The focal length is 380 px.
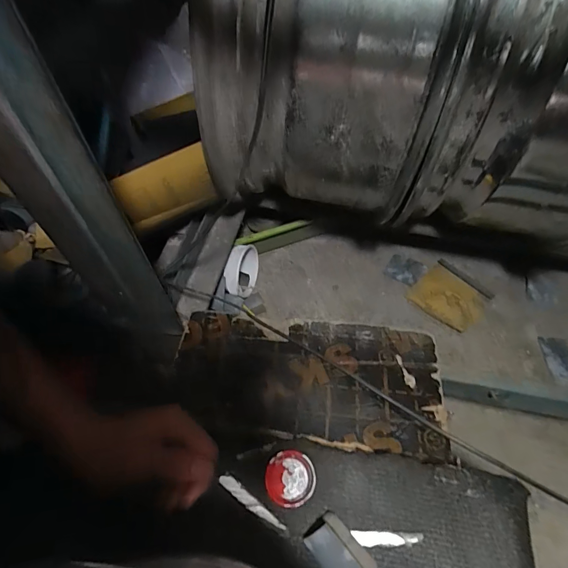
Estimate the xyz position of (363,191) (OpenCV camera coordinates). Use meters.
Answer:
(0.099, -0.115, 0.469)

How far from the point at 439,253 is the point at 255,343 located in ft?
1.502

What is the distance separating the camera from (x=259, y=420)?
0.397 m

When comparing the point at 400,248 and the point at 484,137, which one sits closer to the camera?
the point at 484,137

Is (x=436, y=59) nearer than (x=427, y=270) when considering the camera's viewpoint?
Yes

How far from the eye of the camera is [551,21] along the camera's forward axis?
0.306 metres

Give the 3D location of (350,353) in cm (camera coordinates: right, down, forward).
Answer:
(7.9, 8.2, 44.5)

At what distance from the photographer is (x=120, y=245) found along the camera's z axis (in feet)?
1.112

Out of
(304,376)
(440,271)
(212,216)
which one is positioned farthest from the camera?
(440,271)

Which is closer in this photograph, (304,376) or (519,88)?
(519,88)

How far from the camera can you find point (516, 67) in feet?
1.060

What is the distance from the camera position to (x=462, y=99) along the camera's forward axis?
0.329m

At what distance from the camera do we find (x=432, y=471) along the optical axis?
0.349 m

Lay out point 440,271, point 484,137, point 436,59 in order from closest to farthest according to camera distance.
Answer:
1. point 436,59
2. point 484,137
3. point 440,271

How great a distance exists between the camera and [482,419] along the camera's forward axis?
569mm

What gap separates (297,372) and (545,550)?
42.0 cm

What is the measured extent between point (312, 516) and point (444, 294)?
47.9 centimetres

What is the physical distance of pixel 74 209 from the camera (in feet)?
1.016

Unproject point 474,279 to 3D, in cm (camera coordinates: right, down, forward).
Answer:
(35.6, -0.9, 70.5)

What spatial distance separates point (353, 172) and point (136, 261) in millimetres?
256

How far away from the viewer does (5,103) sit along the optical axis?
23.6 cm

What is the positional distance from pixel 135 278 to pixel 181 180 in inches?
5.54

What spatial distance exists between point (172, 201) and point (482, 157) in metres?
0.359
